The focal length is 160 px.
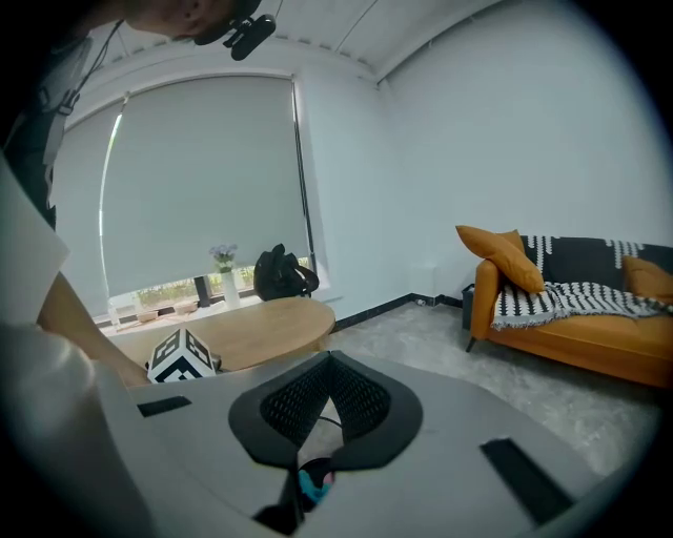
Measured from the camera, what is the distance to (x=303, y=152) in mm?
1118

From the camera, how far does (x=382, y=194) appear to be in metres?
1.286

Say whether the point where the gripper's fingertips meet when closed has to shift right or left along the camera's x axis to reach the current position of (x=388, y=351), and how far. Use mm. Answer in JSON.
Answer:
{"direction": "right", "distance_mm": 353}

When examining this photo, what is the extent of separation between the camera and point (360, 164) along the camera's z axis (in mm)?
1155

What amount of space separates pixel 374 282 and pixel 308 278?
0.590 meters

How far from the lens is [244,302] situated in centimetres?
103.1

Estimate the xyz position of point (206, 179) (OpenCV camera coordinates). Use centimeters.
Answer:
(-90.8, -67.7, 86.2)

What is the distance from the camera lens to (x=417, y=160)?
123.1 centimetres

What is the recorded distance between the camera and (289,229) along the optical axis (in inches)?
47.72

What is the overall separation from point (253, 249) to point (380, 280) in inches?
41.94

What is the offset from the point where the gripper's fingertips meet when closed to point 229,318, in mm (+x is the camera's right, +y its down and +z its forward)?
(-414, 134, 462)

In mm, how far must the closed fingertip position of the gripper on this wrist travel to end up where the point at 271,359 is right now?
286

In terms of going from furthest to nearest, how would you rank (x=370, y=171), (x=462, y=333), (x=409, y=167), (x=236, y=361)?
(x=409, y=167)
(x=370, y=171)
(x=462, y=333)
(x=236, y=361)

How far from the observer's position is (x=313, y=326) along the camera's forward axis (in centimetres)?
45.7

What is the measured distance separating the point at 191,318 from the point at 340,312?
102.7cm

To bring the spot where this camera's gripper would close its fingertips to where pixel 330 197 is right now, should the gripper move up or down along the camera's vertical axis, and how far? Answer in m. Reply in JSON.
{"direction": "up", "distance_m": 0.604}

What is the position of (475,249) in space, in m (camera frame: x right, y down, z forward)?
(0.727, -0.121, 0.644)

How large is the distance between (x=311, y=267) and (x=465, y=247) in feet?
4.339

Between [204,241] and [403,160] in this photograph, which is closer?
[204,241]

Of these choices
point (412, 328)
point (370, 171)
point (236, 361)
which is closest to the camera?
point (236, 361)

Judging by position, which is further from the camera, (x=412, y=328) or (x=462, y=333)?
(x=412, y=328)

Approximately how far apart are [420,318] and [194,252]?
71.58 inches

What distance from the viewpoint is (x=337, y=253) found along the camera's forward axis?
1150 mm

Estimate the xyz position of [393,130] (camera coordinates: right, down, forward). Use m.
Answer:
(0.650, -1.527, 1.300)

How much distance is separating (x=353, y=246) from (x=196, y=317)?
47.11 inches

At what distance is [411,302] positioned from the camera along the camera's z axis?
157.4cm

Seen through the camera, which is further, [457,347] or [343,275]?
[343,275]
